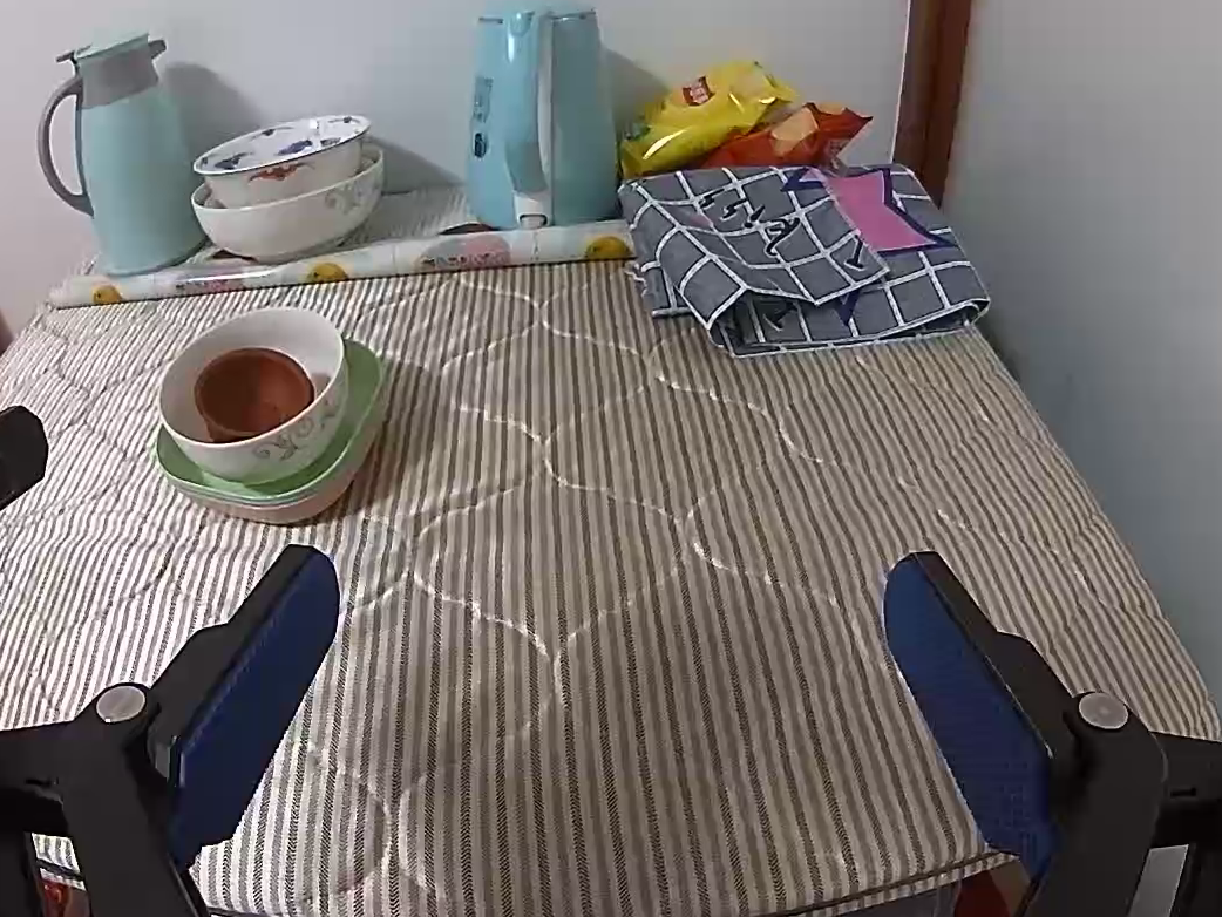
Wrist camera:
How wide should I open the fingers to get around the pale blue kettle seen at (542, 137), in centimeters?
12.7 cm
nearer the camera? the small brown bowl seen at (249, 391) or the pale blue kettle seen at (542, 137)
the small brown bowl
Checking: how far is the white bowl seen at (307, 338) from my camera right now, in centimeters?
42.4 cm
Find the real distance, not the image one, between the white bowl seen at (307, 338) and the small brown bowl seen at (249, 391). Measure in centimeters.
5.1 cm
